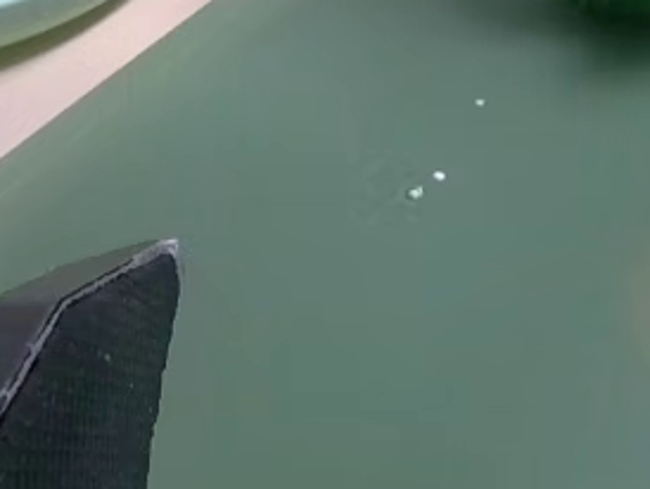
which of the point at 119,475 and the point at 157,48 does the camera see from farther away the point at 157,48
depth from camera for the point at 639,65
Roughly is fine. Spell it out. twenty-four centimetres
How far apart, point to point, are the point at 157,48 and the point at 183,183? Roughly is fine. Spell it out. five centimetres
